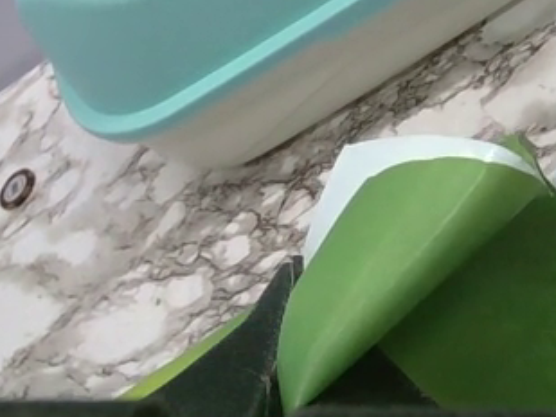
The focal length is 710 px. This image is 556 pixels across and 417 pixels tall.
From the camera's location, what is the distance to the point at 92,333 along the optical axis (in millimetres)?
510

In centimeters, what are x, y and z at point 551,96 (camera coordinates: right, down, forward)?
(16.2, -6.7, 40.3)

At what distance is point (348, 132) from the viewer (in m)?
0.47

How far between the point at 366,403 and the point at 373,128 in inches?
15.59

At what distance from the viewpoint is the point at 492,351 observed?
0.12 metres

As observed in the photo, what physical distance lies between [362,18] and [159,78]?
0.12 m

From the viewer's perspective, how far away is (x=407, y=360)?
0.11 meters

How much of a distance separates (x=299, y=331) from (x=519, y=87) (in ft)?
1.21

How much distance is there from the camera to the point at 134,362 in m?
0.48

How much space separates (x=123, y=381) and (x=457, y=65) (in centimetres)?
30.2

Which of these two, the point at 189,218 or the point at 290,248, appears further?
the point at 189,218

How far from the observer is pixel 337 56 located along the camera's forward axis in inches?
16.69

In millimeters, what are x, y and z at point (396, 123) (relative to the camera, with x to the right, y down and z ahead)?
(78, -56, 455)

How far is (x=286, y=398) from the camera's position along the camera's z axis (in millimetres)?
83

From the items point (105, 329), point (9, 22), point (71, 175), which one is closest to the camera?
point (105, 329)

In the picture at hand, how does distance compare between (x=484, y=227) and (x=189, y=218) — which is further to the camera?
(x=189, y=218)

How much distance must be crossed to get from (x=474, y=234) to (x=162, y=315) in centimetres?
41.0

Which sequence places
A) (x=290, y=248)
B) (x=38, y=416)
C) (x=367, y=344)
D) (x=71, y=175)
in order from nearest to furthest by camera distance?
(x=38, y=416) → (x=367, y=344) → (x=290, y=248) → (x=71, y=175)

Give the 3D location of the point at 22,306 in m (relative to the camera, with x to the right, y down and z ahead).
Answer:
(-0.196, 0.076, 0.564)

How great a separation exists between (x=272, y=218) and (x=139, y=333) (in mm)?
119

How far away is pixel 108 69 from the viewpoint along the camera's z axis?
41.5cm

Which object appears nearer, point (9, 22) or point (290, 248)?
point (290, 248)

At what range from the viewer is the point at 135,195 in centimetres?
55.8
